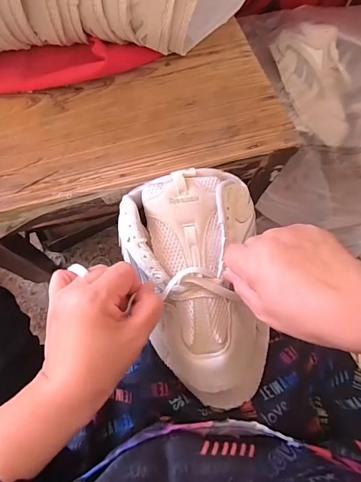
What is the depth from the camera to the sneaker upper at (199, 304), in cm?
35.3
